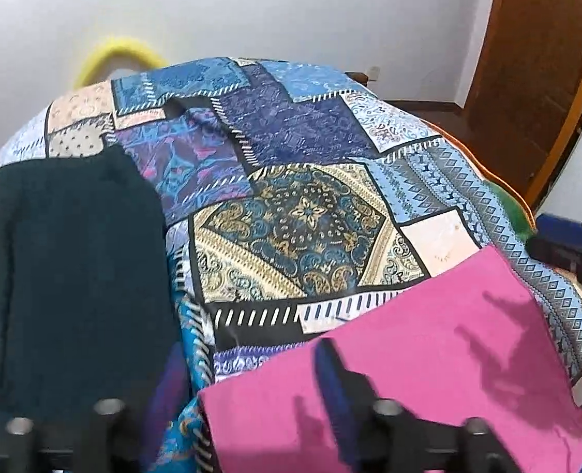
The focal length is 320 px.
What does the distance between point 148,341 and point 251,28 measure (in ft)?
4.478

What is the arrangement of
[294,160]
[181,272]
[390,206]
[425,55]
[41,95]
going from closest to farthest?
[181,272], [390,206], [294,160], [41,95], [425,55]

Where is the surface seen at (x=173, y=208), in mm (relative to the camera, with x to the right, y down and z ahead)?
(-139, -35, 359)

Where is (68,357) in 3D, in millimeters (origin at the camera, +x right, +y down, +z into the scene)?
(-174, 94, 193)

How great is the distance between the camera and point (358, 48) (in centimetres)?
143.7

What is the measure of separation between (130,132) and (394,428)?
0.525 m

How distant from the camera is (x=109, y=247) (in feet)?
0.828

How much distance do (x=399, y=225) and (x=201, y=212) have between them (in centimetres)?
23.1

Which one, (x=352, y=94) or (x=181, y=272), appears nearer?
(x=181, y=272)

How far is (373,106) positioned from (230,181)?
30.5 cm

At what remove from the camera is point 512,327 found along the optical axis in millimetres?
247

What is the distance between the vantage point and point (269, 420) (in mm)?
166

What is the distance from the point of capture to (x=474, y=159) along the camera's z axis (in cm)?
44.8

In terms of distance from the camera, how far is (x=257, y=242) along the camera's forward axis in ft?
0.955

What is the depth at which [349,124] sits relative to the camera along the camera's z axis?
1.620 feet

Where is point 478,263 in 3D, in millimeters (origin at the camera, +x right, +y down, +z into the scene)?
(214, 25, 315)

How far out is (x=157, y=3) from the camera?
2.951ft

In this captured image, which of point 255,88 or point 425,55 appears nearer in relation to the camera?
point 255,88

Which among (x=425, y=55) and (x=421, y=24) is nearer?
(x=421, y=24)

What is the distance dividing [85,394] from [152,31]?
1284 mm

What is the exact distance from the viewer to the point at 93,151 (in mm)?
423

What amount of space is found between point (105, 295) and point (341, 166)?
0.307 metres

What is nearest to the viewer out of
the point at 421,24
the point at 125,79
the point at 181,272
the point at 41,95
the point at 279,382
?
the point at 279,382
